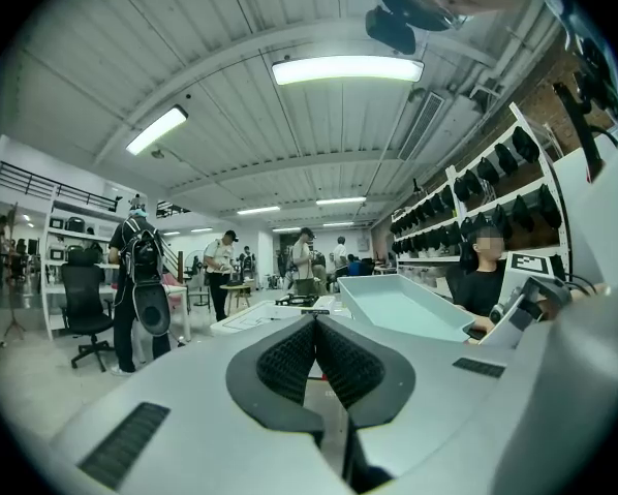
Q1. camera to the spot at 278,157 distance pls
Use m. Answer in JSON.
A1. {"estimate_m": 2.8}

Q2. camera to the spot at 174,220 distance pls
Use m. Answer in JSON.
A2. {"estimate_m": 5.4}

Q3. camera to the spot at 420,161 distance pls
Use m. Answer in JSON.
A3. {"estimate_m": 2.4}

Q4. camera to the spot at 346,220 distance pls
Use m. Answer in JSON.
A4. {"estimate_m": 5.7}

